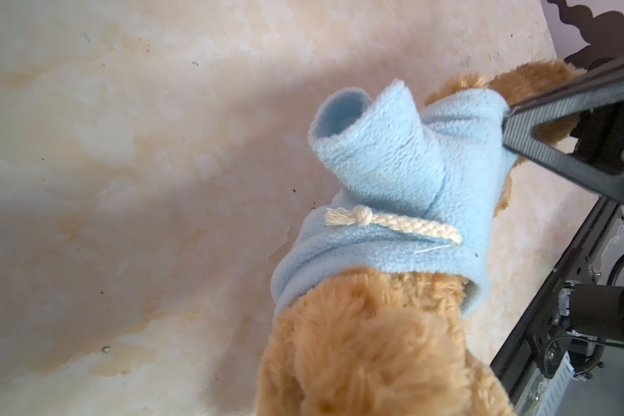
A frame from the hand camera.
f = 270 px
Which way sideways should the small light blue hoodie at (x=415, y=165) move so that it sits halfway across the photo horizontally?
Left.

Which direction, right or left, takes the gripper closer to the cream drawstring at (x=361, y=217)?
Right.

